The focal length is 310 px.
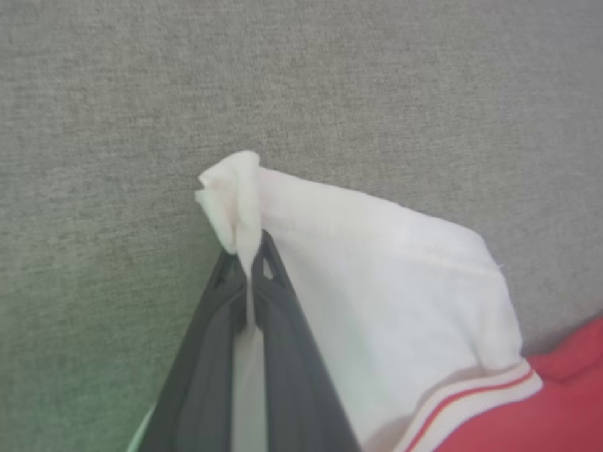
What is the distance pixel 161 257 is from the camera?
93mm

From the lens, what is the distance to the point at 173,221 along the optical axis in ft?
0.308

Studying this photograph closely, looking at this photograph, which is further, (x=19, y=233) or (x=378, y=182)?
(x=378, y=182)

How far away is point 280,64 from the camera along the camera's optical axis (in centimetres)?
10.8

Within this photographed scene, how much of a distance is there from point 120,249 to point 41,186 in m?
0.030

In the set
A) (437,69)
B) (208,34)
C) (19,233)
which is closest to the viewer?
(19,233)

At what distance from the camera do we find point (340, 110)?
0.114m

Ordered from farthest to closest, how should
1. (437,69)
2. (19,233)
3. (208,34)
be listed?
(437,69)
(208,34)
(19,233)

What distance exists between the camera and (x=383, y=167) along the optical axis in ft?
0.390

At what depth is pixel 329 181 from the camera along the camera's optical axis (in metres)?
0.111

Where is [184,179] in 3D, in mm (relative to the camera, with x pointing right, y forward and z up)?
(-38, 95, 15)

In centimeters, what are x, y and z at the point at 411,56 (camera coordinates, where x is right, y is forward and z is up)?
(4.4, 12.6, 6.8)

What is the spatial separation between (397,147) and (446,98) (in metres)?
0.033

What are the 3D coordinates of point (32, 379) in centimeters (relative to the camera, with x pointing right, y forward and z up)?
(-8.0, 8.1, -4.6)

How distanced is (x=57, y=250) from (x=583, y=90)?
238mm

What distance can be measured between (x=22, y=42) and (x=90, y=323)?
91 millimetres

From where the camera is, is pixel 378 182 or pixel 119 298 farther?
pixel 378 182

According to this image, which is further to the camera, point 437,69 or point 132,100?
point 437,69

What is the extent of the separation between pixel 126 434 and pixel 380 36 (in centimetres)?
16.8

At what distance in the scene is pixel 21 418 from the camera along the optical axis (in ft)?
0.263

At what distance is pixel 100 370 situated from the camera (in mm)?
87

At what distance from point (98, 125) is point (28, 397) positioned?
8.5 cm

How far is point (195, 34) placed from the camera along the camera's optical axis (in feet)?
0.323
